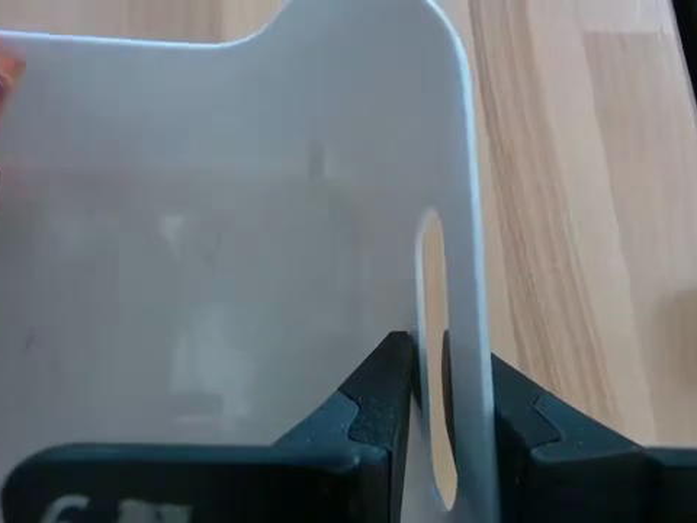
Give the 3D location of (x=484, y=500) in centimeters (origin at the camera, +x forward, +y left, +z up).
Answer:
(7.2, -2.1, -3.8)

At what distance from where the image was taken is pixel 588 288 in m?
0.17

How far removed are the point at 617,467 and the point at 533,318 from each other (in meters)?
0.13

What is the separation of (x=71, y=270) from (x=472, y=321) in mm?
126

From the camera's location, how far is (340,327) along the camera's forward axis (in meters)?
0.15

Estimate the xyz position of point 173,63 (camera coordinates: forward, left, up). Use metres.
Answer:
(0.143, 0.052, 0.059)

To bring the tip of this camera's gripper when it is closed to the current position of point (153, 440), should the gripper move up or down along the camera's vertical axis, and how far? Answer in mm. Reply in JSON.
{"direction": "down", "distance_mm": 33}

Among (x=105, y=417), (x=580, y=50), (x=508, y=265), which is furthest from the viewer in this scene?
(x=580, y=50)

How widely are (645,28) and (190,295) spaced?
0.21 m

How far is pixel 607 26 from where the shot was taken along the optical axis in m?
0.19

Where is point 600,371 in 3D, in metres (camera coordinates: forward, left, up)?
(0.158, -0.089, -0.039)

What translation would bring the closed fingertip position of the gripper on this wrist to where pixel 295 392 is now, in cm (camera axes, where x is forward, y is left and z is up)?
(4.0, 3.4, -2.1)

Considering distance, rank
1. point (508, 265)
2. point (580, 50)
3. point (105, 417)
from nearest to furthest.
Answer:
1. point (105, 417)
2. point (508, 265)
3. point (580, 50)

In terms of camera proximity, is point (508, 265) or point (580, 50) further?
point (580, 50)

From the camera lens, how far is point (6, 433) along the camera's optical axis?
13.9 centimetres

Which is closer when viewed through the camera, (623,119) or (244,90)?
(244,90)

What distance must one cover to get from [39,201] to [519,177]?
6.36 inches

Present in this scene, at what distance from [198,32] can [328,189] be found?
0.07 metres

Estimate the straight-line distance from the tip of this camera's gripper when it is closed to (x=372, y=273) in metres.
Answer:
0.05

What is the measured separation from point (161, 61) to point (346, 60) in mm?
54

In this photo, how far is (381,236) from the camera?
0.527 feet

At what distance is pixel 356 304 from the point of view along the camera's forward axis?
156 mm

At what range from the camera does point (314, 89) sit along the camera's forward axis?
0.494 feet

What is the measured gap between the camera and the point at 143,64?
14.2 cm

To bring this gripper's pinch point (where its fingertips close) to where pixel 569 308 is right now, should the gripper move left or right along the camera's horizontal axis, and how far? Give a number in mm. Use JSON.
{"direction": "right", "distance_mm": 62}

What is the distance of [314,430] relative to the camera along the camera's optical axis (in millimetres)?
62

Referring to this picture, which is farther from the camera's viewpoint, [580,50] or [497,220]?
[580,50]
